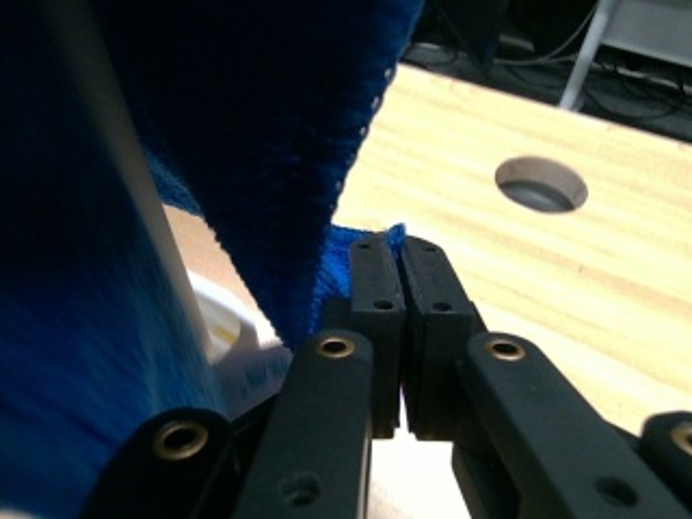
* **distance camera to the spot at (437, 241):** 0.226 meters
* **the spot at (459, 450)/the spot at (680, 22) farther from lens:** The spot at (680, 22)
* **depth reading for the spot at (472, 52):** 1.460 meters
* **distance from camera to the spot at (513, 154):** 0.273 meters
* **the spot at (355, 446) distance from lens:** 0.053 meters
